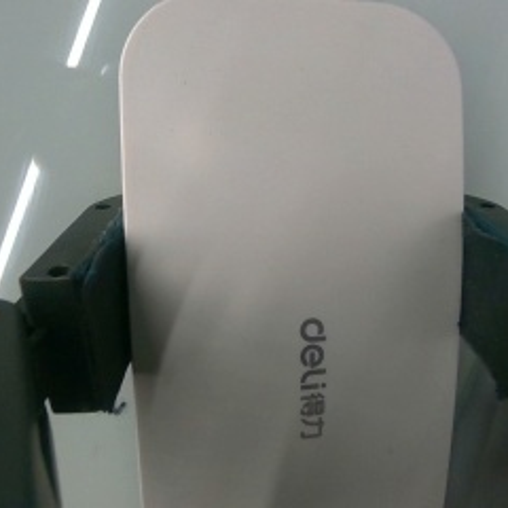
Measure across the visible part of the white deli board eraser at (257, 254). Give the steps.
Real size ≈ 6.2 cm
Opposite edges: (128, 254), (460, 254)
Size in pixels = 460 - 128 = 332 px
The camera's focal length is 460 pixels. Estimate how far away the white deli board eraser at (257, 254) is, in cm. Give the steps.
Depth = focal length × real size / size in pixels = 460 × 6.2 / 332 = 8.6 cm
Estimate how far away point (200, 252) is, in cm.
8.3
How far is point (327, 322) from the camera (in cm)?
8.6
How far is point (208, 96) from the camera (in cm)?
8.1
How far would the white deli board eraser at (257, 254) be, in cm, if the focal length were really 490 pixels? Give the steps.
Depth = focal length × real size / size in pixels = 490 × 6.2 / 332 = 9.2 cm
